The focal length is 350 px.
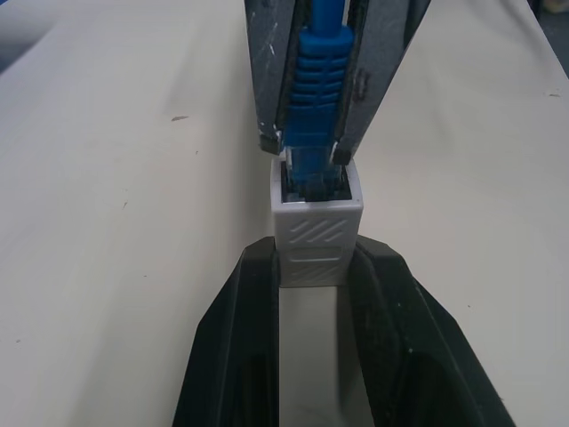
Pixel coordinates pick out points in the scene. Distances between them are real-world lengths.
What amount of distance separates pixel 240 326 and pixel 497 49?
0.612ft

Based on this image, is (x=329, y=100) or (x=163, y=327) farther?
(x=163, y=327)

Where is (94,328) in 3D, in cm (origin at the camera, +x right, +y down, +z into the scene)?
(-5.3, 3.2, 9.7)

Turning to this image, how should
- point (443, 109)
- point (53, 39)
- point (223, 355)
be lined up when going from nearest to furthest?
point (223, 355) → point (443, 109) → point (53, 39)

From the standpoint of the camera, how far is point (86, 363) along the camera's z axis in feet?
0.30

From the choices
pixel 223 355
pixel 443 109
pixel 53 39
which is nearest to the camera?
pixel 223 355

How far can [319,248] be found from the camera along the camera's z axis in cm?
8.6

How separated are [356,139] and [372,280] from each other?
28 mm

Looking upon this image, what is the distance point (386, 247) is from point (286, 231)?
0.078 ft

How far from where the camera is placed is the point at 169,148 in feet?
0.46

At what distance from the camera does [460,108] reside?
0.478 feet

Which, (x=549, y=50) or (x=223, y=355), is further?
(x=549, y=50)

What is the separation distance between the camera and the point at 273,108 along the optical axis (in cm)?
6.4

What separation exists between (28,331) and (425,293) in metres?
0.10

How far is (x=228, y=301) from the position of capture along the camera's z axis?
0.07m

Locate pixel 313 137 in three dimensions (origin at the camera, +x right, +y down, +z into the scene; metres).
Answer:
(0.006, -0.015, 0.069)

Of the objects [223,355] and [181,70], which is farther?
[181,70]

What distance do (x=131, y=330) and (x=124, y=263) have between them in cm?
2.2

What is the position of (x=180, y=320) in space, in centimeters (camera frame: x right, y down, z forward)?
(-2.9, 2.9, 9.7)

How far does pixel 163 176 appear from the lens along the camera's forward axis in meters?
0.13

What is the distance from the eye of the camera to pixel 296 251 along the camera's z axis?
8.6 centimetres

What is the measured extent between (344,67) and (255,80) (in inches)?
0.61

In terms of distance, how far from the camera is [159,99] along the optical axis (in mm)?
161
